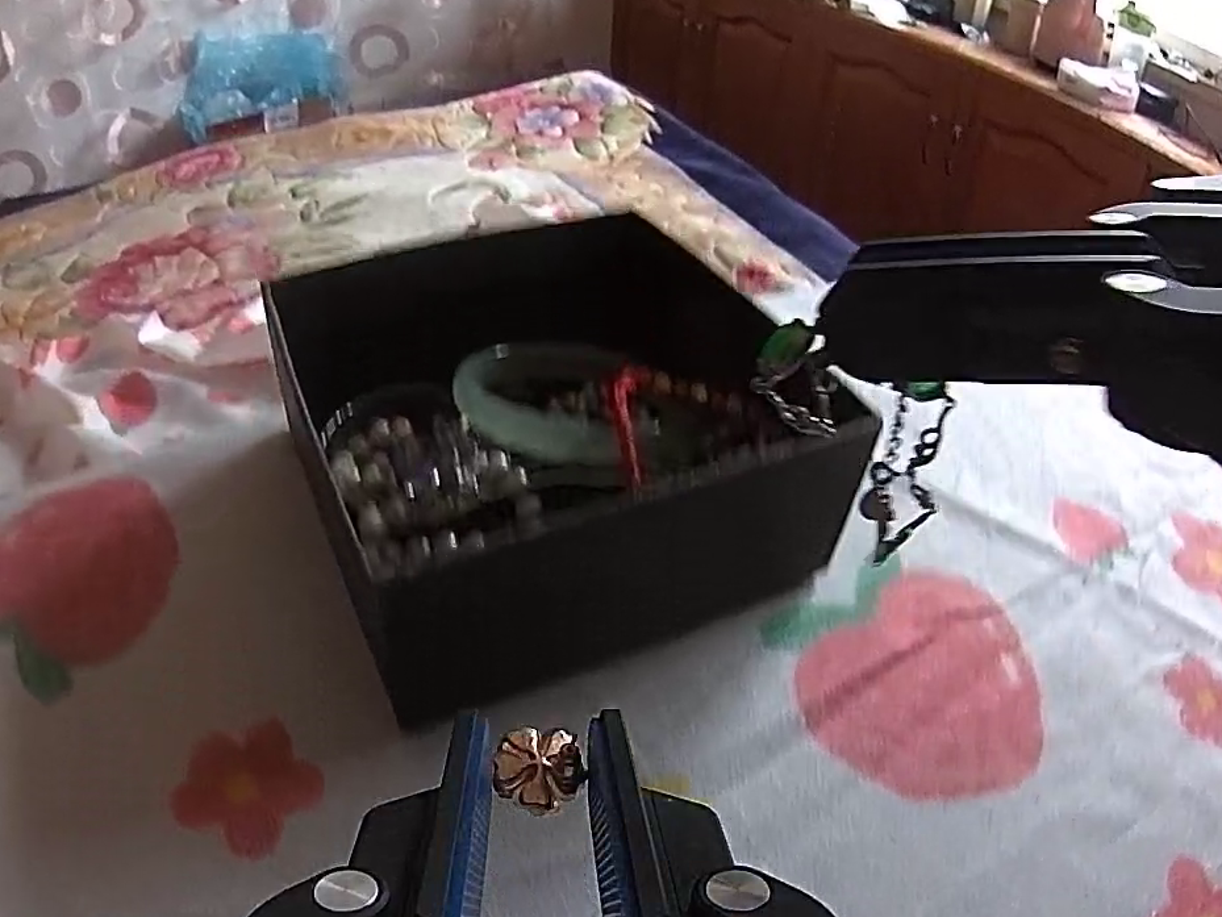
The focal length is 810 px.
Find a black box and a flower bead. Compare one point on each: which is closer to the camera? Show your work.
Black box: pixel (609, 588), depth: about 17.7 cm
Flower bead: pixel (539, 772), depth: about 12.3 cm
Comparison: 12.3 < 17.7
Closer to the camera: flower bead
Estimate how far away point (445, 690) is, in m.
0.177
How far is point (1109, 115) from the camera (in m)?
0.941
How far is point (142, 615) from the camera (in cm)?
20.6
